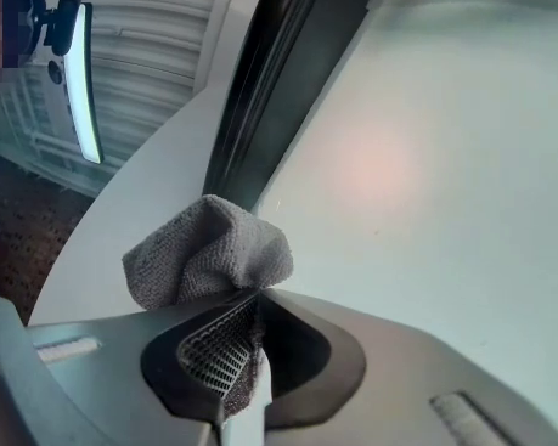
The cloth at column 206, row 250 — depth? The depth is 0.098 m.
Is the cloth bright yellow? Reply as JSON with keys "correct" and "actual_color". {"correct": false, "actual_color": "grey"}
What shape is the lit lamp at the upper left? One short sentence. It is a long, narrow strip with rounded corners.
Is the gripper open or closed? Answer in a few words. Closed on the cloth.
